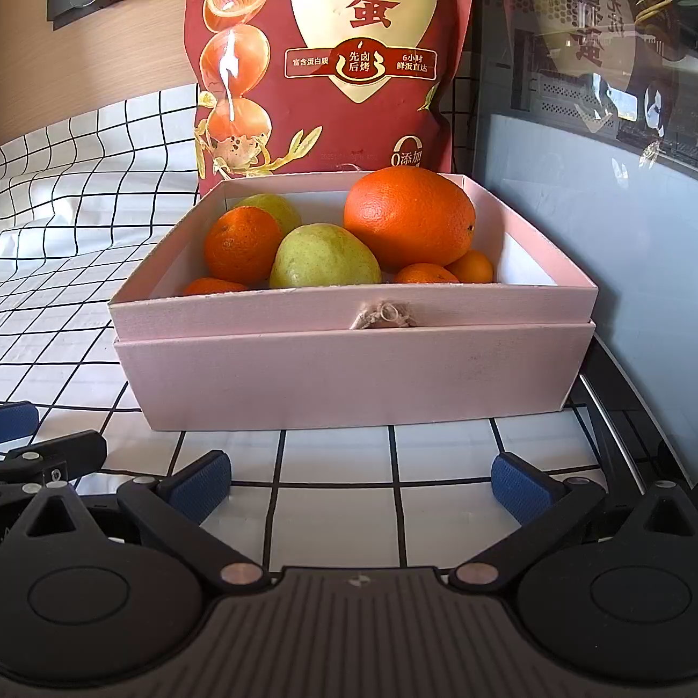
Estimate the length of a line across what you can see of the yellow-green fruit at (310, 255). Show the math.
Real size ≈ 5.0 cm
Endpoints: (276, 257), (372, 252)
Apparent size = √((372 - 276)² + (257 - 252)²) = 96 px
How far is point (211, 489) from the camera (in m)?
0.112
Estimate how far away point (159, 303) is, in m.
0.130
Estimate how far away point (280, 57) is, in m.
0.245
